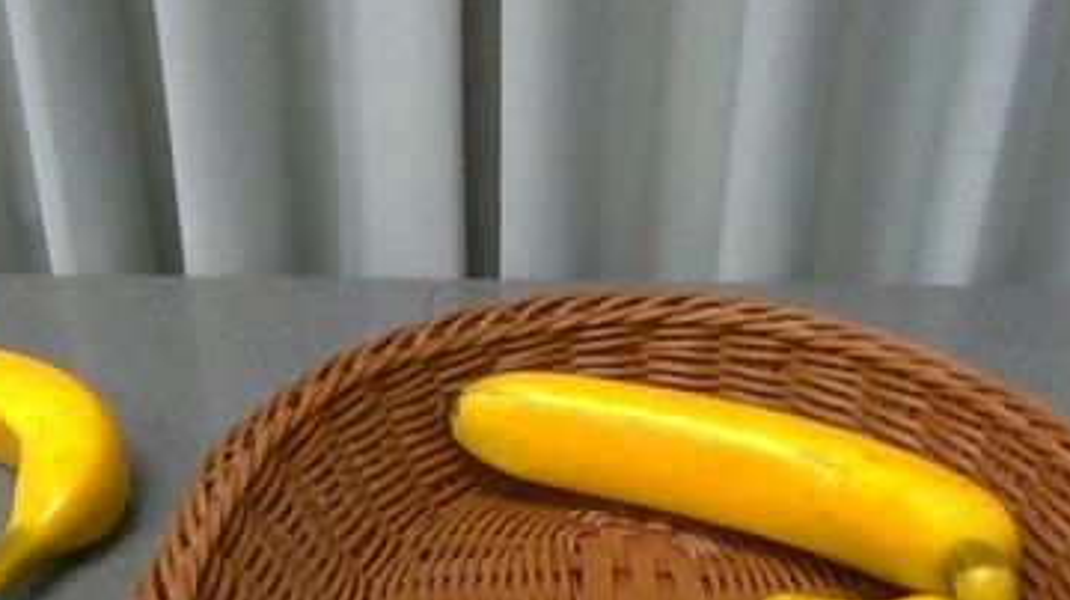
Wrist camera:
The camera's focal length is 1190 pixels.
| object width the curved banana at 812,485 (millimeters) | 39 |
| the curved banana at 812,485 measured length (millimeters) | 178 |
